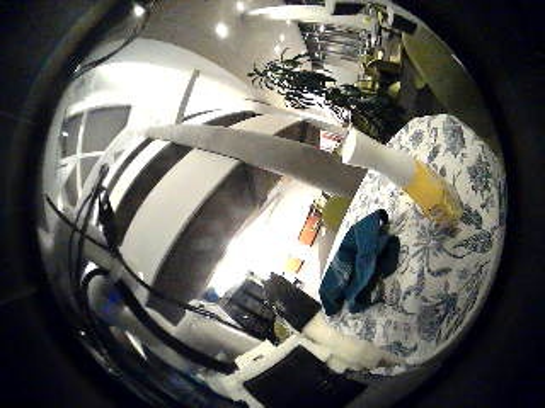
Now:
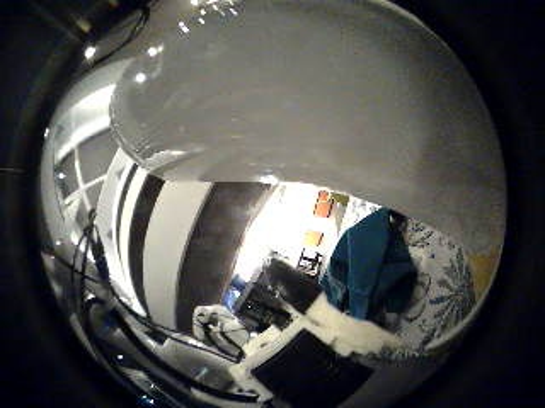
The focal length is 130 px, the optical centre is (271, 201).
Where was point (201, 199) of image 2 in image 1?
[199, 202]
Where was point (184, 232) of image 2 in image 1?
[174, 230]
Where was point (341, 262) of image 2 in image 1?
[348, 248]
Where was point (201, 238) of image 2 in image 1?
[188, 241]
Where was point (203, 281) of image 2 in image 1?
[179, 286]
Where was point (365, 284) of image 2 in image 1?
[371, 247]
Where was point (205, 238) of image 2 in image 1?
[192, 242]
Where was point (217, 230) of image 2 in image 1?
[205, 236]
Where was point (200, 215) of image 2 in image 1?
[193, 217]
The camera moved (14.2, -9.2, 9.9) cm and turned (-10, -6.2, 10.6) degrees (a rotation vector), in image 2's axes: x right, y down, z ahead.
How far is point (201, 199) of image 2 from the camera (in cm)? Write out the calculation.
In image 1: (199, 202)
Lens distortion: too large to triangulate
Depth ~ 178.9 cm
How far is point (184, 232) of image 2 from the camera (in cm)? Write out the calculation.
In image 1: (174, 230)
Lens distortion: too large to triangulate
Depth ~ 167.7 cm
